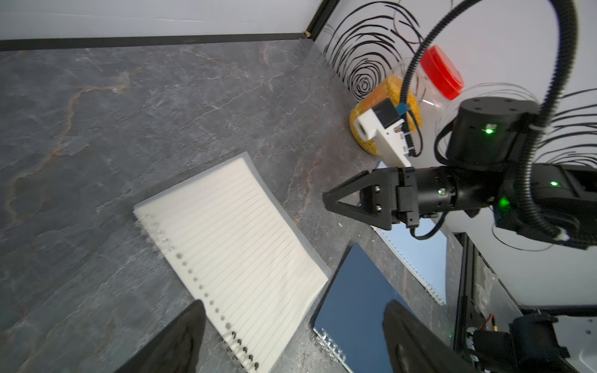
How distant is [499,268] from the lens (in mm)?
618

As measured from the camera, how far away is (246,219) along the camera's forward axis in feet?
0.918

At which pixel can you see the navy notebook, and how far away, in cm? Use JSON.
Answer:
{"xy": [356, 307], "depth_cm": 31.4}

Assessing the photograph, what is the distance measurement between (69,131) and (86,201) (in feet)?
0.250

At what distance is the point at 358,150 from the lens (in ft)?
1.628

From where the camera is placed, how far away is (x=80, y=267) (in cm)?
18.1

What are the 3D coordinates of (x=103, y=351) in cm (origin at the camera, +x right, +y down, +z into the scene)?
(-15.8, 12.4, 17.0)

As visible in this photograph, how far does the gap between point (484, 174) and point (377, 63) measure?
450 millimetres

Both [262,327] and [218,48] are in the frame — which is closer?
[262,327]

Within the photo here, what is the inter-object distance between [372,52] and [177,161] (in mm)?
569

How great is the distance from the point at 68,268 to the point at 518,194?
0.431 meters

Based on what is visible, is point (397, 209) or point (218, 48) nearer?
point (397, 209)

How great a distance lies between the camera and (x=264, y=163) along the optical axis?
1.100 ft

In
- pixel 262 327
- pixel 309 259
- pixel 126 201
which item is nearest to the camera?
pixel 126 201

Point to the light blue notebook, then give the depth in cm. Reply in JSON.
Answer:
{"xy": [423, 255], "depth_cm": 46.2}

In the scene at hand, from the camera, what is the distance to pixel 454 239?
1.902 ft

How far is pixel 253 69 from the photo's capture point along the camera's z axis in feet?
1.339

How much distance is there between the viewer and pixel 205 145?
11.47 inches

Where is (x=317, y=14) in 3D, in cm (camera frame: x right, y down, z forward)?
(5.8, -45.6, 58.3)

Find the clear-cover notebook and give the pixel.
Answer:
(239, 245)
